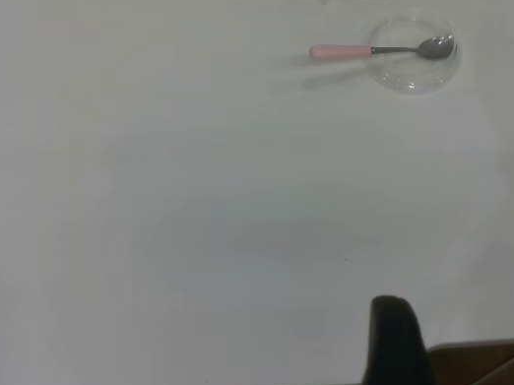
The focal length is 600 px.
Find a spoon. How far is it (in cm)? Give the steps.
Position in the image: (439, 46)
Endpoints: (310, 56), (454, 46)
Apparent size = sqrt((454 - 310)^2 + (56 - 46)^2) = 144 px
Physical size: about 13.9 cm
Distance from the camera = focal length * physical size / apparent size = 600 * 13.9 / 144 = 57.9 cm
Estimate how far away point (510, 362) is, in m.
1.232
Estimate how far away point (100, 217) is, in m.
0.511
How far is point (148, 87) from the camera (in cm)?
56.8
